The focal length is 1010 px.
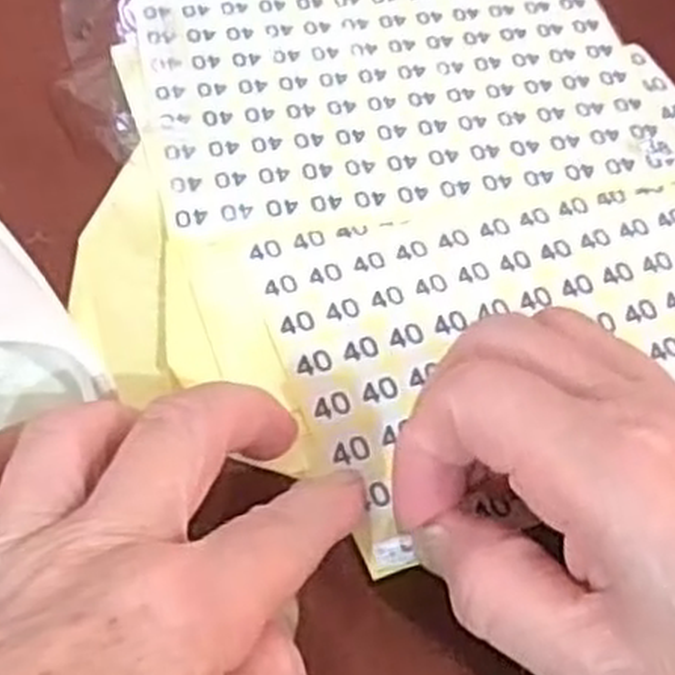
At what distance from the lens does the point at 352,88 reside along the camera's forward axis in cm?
34.3

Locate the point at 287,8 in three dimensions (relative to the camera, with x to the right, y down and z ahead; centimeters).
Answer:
(-1.8, -12.0, 36.6)

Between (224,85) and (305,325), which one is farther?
(224,85)

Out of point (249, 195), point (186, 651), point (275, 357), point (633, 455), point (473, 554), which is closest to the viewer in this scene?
point (186, 651)

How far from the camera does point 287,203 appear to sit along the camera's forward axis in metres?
0.312

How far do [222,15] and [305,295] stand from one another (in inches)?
5.00

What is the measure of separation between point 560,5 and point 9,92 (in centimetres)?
20.1

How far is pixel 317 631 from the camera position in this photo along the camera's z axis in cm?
23.8

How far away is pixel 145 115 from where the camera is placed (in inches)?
13.00

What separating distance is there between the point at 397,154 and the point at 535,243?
0.177 ft

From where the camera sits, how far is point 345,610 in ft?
0.795

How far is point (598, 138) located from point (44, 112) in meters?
0.184

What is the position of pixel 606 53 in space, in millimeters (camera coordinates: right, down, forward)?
(96, -102, 361)

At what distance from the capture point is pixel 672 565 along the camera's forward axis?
194mm

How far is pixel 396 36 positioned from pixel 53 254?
149 mm

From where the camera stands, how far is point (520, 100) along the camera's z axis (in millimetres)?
344

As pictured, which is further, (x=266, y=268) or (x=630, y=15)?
(x=630, y=15)

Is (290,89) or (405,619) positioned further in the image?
(290,89)

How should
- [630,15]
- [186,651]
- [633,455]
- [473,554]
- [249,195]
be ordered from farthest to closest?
1. [630,15]
2. [249,195]
3. [473,554]
4. [633,455]
5. [186,651]

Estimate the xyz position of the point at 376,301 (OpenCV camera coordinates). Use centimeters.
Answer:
(1.1, -1.1, 29.3)

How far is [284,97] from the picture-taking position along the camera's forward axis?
1.108 ft

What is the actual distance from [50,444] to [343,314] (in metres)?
0.102

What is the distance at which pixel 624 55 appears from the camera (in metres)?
0.361
